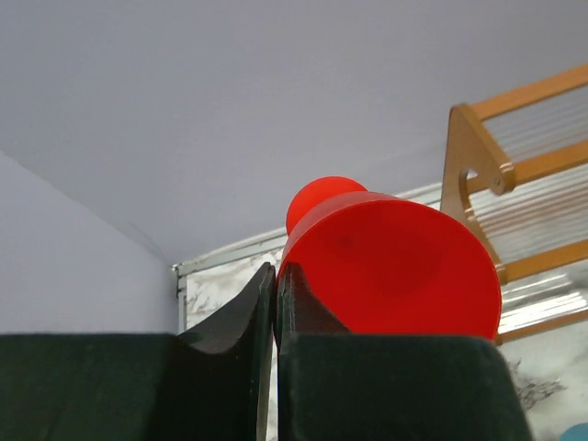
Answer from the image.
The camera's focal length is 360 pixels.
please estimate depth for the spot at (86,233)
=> 55.5 centimeters.
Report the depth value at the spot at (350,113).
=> 51.0 centimeters.
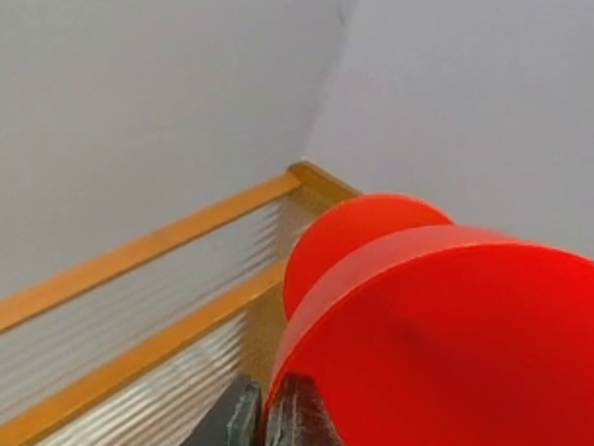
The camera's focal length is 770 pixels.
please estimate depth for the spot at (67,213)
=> 70.0 centimeters.
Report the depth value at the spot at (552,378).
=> 15.4 centimeters.
